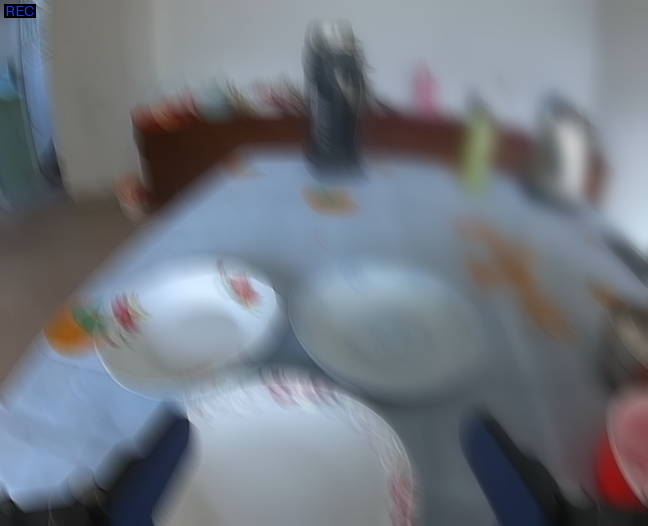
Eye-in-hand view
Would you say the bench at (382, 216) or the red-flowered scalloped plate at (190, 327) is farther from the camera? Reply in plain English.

That's the bench.

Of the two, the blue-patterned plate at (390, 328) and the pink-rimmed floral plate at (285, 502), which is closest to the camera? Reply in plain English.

The pink-rimmed floral plate is closest.

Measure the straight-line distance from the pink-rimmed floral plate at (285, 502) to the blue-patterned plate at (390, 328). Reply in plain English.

Close to 189 millimeters.

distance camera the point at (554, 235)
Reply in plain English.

Looks like 555 millimeters.

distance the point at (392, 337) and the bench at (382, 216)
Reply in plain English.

I'd say 297 millimeters.

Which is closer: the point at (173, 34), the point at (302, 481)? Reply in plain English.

The point at (302, 481) is nearer the lens.

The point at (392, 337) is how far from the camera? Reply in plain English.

It's about 318 millimeters away.

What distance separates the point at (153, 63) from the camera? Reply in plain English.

About 2536 millimeters.

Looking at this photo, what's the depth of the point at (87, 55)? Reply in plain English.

Somewhere near 2507 millimeters.

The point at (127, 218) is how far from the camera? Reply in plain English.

About 2807 millimeters.

